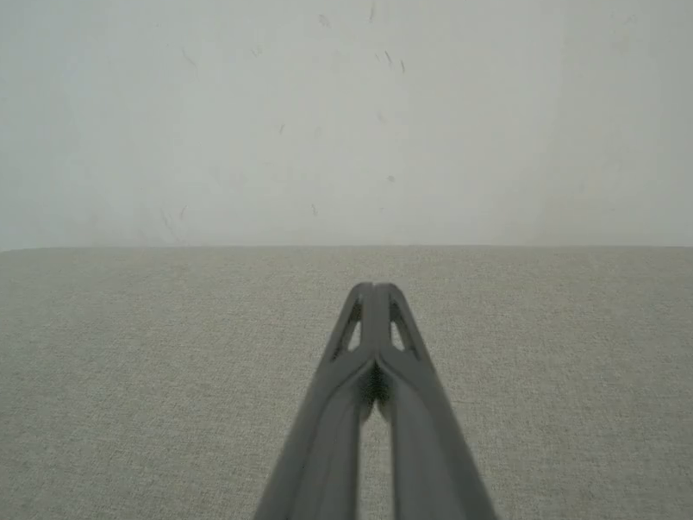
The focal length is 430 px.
Is it the spot at (x=377, y=199) or the spot at (x=621, y=83) that's farther from the camera? Reply in plain English.
The spot at (x=377, y=199) is the farther one.

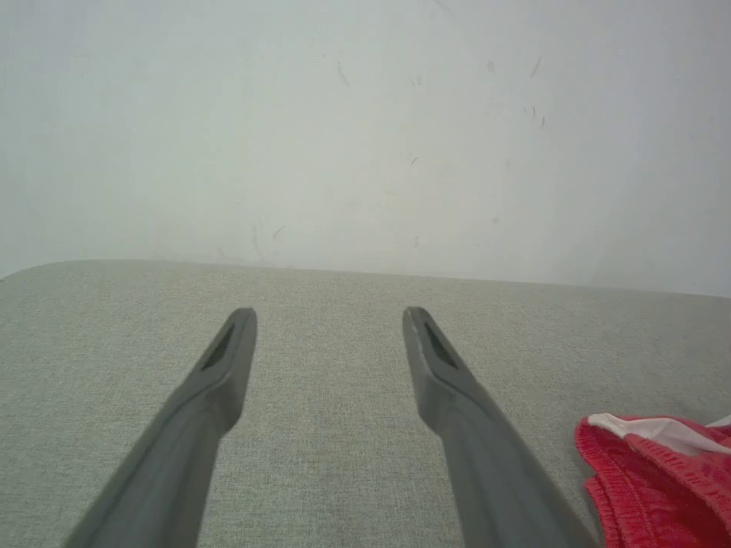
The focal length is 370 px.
Is it the spot at (x=569, y=410) or the spot at (x=352, y=133) that's farther from the camera? Reply in plain English.
The spot at (x=352, y=133) is the farther one.

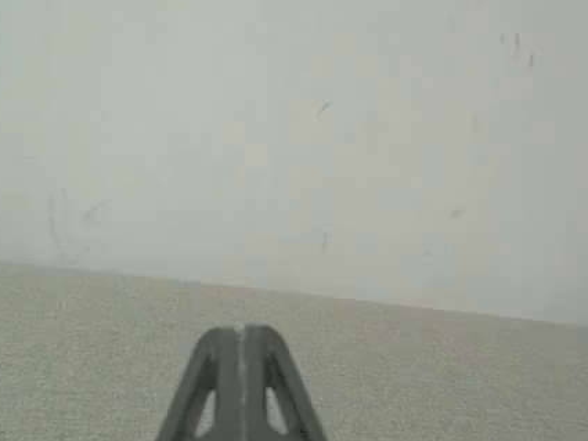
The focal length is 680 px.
Is it the spot at (x=486, y=255) or the spot at (x=87, y=67) that's farther from the camera? Reply in plain English.
The spot at (x=486, y=255) is the farther one.

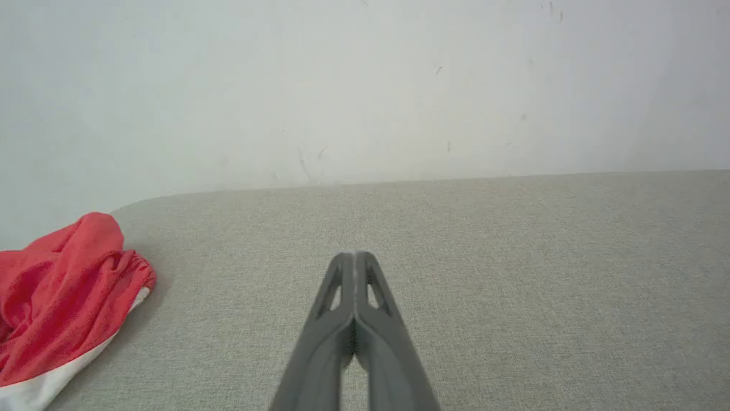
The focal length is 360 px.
Is it the spot at (x=436, y=144) or the spot at (x=39, y=340) that's farther from the camera? Reply in plain English.
The spot at (x=436, y=144) is the farther one.

